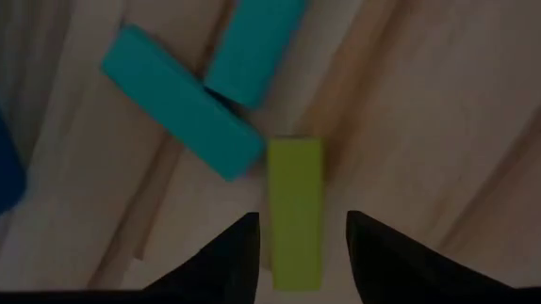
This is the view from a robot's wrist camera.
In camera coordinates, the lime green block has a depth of 13.6cm.
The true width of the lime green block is 2.4cm.
